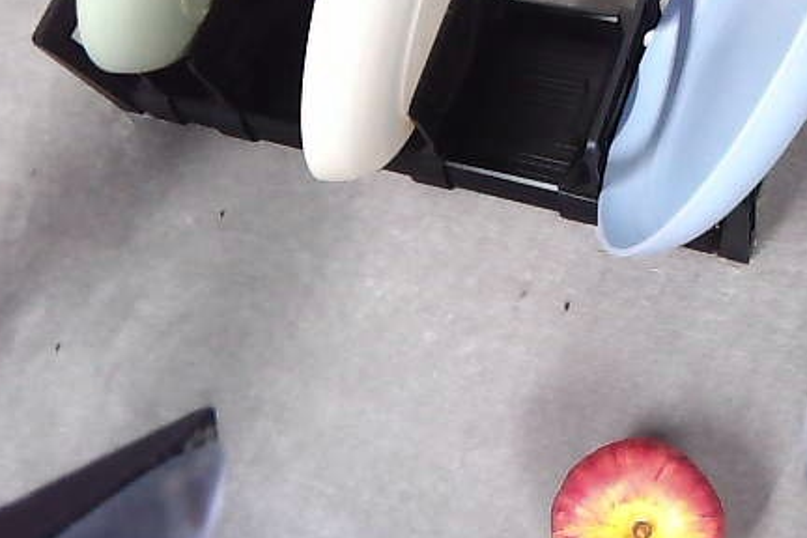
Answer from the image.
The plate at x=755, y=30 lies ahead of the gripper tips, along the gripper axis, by 24 centimetres.
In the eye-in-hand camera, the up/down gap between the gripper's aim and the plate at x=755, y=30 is 4 centimetres up.
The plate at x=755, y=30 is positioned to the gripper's right.
